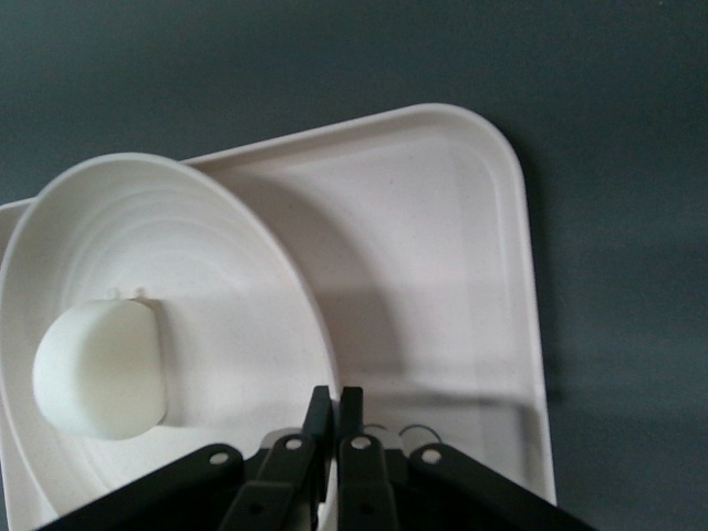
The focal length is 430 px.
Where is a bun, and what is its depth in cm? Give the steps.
Location: (100, 371)
Opposite edges: (89, 301), (104, 439)
Apparent span = √((104 − 89)² + (439 − 301)²) = 139 px
Real span ≈ 6.1 cm
Distance from the camera = focal length × real span ÷ apparent span = 430 × 6.1 ÷ 139 = 18.9 cm
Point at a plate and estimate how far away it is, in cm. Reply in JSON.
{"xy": [220, 277], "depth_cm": 19.7}
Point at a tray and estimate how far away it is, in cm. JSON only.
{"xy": [443, 243], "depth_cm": 16.1}
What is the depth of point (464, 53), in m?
0.158
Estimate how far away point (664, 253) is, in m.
0.139
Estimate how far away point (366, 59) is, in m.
0.171
